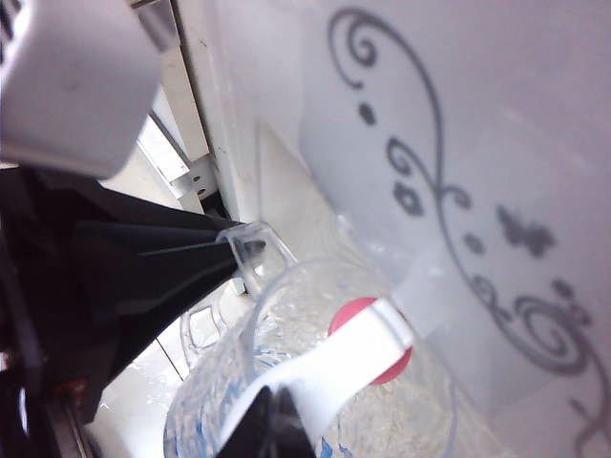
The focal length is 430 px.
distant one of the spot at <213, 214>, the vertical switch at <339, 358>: The spot at <213, 214>.
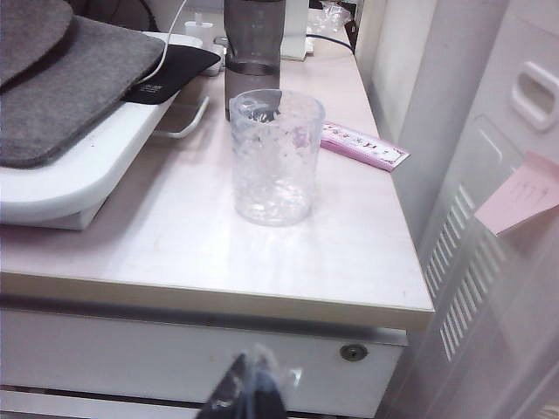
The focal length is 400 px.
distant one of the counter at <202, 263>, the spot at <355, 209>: The spot at <355, 209>.
